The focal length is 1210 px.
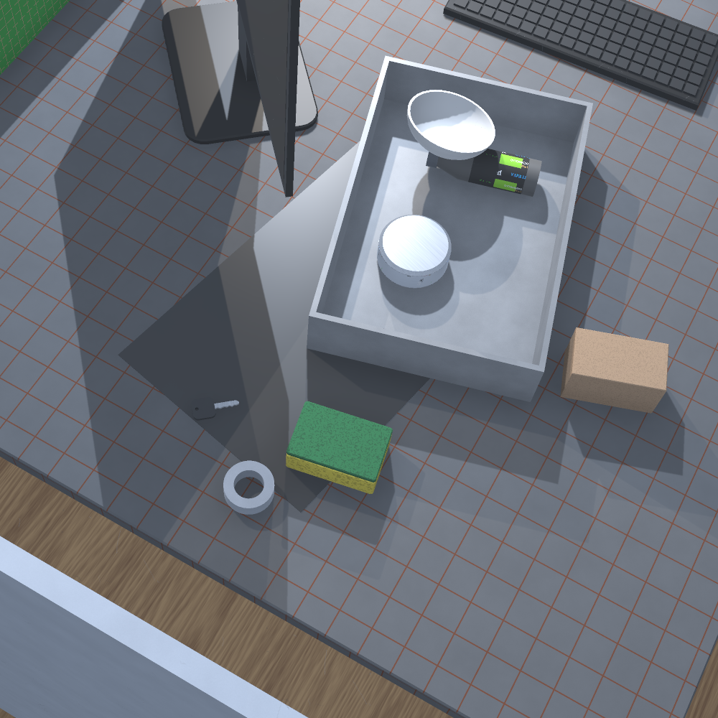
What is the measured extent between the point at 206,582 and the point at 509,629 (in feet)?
2.641

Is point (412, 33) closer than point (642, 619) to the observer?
No

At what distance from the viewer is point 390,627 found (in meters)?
1.236

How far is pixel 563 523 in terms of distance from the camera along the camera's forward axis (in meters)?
1.301

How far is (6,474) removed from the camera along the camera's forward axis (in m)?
1.999

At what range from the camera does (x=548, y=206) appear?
4.881 feet

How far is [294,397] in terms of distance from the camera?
1347mm

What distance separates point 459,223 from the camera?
1.467 metres

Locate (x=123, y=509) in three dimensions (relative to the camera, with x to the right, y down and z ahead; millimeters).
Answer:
(-247, 158, 1274)

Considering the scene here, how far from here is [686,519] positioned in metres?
1.313

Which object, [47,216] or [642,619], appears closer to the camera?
[642,619]

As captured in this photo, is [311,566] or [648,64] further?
[648,64]

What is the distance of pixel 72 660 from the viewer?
100.9 centimetres

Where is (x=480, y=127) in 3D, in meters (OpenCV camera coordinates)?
(0.147, -0.281, 1.470)

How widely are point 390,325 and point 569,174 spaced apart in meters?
0.303

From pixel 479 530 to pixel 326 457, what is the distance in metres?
0.183

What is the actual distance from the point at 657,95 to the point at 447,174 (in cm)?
31.5

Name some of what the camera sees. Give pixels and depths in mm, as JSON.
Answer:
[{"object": "box", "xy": [614, 370], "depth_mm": 1325}]
